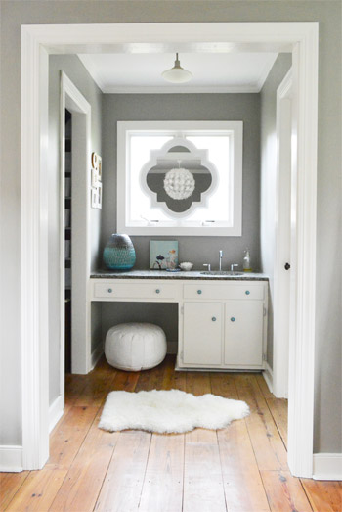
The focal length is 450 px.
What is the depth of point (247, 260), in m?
4.297
